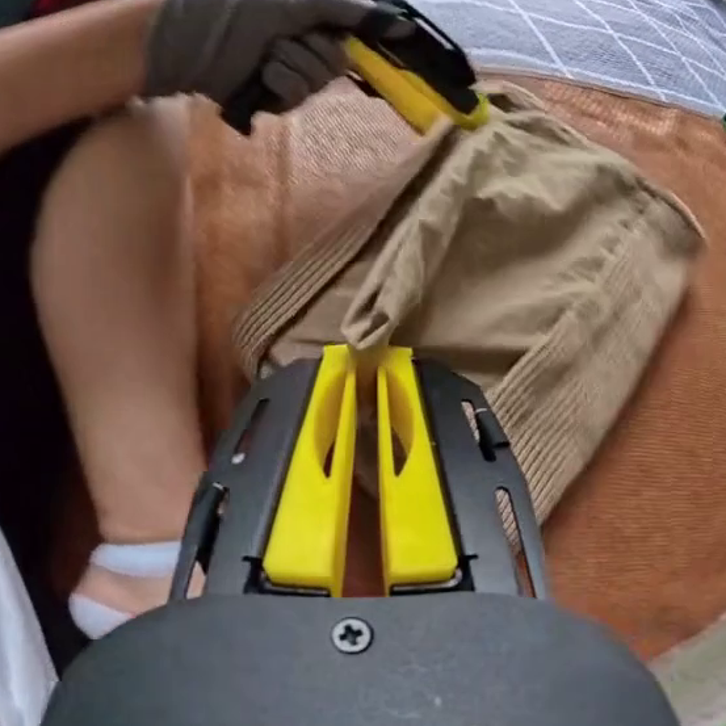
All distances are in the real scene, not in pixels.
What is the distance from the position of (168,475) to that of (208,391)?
68 mm

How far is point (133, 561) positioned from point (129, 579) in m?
0.011

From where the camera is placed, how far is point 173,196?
0.706 feet

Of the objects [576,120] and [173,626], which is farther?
[576,120]

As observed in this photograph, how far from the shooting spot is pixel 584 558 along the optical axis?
206mm

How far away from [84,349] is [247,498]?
0.189 meters

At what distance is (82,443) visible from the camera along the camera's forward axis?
7.52 inches

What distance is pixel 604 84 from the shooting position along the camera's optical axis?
34.3cm

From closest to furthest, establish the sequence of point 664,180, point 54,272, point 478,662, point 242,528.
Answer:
point 478,662, point 242,528, point 54,272, point 664,180

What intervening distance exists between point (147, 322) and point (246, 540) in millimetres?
190

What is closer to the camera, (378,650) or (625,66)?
(378,650)

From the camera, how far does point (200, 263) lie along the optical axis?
10.57 inches

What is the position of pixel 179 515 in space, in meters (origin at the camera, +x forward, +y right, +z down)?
(0.188, -0.107, 0.088)

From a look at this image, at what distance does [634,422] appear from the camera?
0.749ft

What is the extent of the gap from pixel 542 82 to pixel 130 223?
0.464 m

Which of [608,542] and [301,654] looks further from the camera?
[608,542]

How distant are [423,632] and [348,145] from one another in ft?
1.103

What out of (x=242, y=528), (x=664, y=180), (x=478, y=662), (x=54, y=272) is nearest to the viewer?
(x=478, y=662)

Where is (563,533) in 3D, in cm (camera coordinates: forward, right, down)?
(21.2, 13.5, 11.7)

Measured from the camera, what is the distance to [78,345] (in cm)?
18.6

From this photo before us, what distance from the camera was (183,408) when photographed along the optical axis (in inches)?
8.50

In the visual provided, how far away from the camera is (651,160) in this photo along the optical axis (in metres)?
0.311

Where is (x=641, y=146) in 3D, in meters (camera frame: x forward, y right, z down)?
(0.316, 0.333, -0.259)
